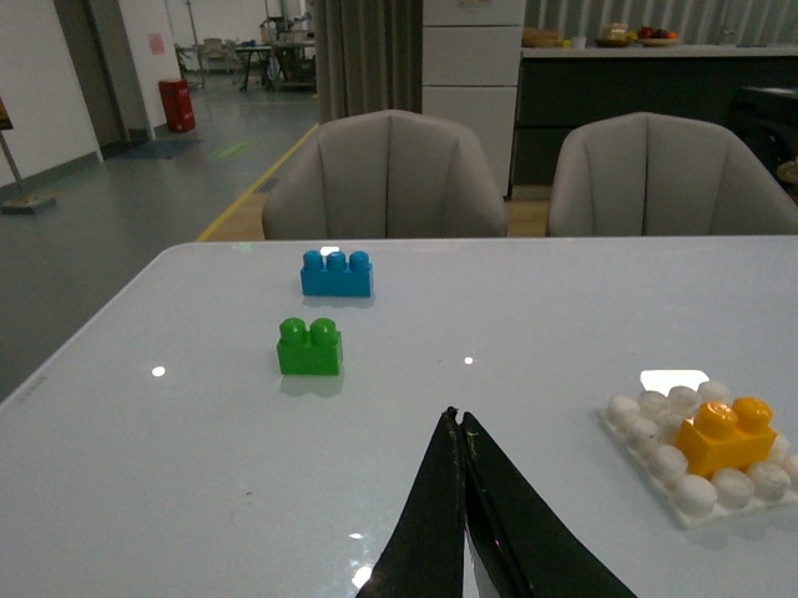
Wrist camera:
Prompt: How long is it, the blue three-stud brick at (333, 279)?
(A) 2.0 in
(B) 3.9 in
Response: B

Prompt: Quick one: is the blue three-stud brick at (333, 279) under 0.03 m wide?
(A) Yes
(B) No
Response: B

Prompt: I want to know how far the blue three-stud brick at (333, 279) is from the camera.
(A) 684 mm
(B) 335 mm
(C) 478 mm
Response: A

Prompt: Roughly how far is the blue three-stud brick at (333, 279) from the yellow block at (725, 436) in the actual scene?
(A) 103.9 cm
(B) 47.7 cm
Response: B

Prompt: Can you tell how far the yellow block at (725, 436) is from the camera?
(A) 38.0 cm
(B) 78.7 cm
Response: A

